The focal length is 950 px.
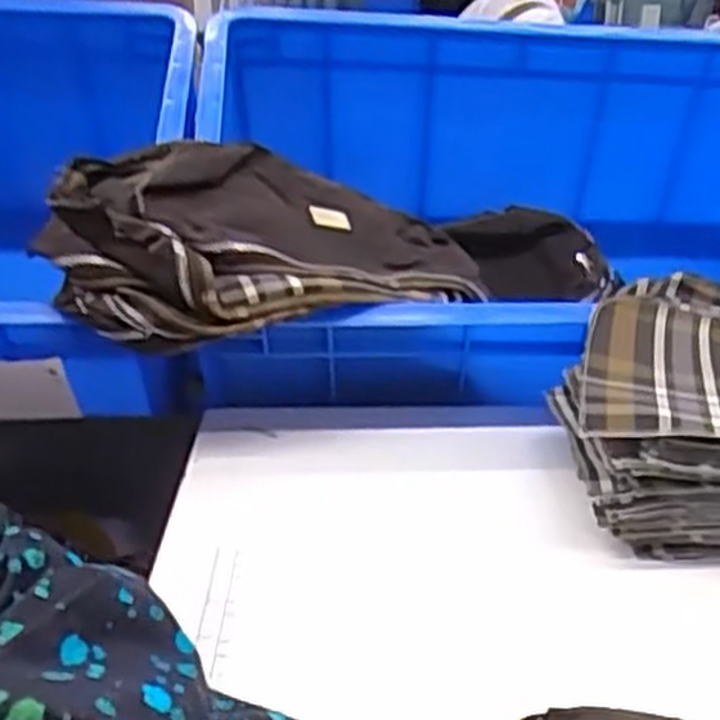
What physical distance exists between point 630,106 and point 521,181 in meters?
0.12

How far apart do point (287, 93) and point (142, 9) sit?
0.13m

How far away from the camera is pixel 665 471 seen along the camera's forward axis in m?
0.46

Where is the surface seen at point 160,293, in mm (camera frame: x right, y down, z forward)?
(-112, -35, 578)

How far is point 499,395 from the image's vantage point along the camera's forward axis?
649 mm

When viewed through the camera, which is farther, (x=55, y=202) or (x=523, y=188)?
(x=523, y=188)

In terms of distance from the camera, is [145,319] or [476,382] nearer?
[145,319]

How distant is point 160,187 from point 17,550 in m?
0.35

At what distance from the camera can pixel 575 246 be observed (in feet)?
2.53

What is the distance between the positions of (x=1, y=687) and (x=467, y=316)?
404 millimetres

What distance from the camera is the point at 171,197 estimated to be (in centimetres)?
63.1

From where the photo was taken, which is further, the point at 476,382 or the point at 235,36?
the point at 235,36

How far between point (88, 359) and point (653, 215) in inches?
23.40

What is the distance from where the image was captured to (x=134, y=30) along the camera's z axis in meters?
0.80

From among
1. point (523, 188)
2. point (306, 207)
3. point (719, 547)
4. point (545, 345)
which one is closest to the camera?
point (719, 547)

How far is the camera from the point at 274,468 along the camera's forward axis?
1.891 feet

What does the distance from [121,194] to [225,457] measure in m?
0.17

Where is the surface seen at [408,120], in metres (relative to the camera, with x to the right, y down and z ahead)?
(0.048, -0.211, 0.889)

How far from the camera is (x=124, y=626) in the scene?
1.020ft

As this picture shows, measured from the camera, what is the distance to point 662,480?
0.47 metres

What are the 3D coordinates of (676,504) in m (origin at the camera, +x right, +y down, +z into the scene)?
(0.164, 0.074, 0.468)

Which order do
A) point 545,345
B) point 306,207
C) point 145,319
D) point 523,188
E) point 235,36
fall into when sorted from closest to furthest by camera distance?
point 145,319 < point 545,345 < point 306,207 < point 235,36 < point 523,188

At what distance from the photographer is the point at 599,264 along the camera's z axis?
77.4cm
